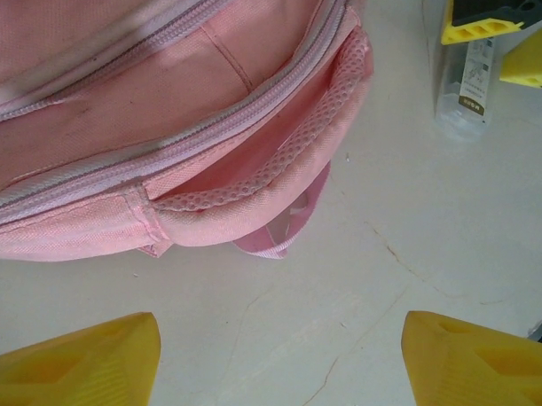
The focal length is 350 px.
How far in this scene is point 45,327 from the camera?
6.66 inches

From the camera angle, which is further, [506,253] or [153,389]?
[506,253]

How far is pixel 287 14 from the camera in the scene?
0.141 m

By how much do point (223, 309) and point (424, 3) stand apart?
0.278 metres

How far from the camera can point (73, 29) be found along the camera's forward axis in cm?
10.2

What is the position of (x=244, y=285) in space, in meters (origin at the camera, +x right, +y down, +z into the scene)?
(-0.015, 0.048, 0.202)

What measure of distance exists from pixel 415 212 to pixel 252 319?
136 millimetres

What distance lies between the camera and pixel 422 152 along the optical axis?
0.254m

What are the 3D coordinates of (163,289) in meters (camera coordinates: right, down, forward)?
(-0.058, 0.046, 0.188)

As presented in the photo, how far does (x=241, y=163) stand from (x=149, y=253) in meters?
0.073

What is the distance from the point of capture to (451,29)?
222mm

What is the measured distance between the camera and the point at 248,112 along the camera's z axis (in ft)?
0.416

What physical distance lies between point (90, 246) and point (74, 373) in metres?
0.075

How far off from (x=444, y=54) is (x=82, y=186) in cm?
27.8

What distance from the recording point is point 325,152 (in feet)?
0.487

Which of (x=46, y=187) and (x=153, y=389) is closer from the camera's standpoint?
(x=46, y=187)

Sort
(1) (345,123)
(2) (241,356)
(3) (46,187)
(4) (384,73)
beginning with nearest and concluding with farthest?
(3) (46,187), (1) (345,123), (2) (241,356), (4) (384,73)

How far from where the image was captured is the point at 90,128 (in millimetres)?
119

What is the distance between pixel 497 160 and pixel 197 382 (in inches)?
10.76

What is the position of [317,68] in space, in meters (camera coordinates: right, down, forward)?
(0.019, -0.055, 0.142)

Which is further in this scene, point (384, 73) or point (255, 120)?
point (384, 73)

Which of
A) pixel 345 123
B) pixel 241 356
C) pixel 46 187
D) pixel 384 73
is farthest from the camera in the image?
pixel 384 73

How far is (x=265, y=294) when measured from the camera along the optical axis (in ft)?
0.672
